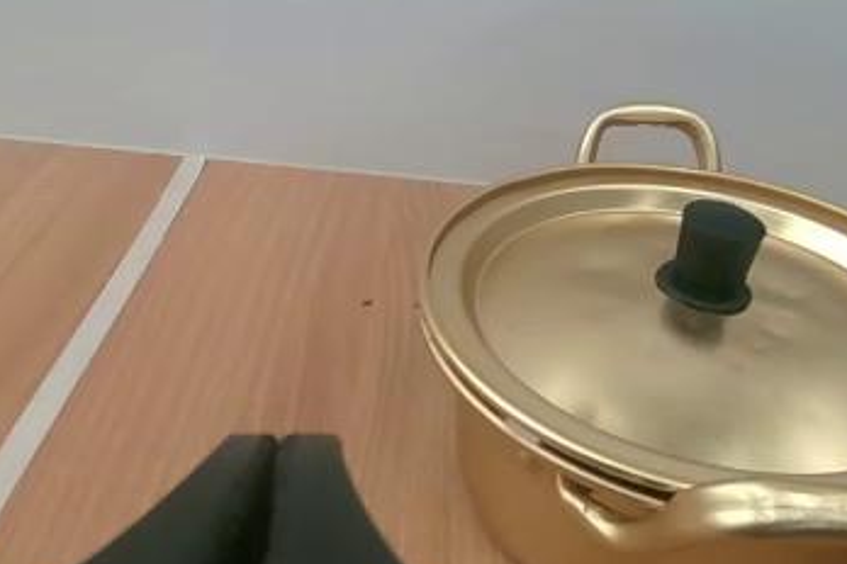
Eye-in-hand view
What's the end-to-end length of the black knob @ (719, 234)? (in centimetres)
3.1
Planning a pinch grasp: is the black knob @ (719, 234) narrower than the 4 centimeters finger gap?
yes
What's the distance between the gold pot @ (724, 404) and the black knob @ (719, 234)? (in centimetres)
4.8
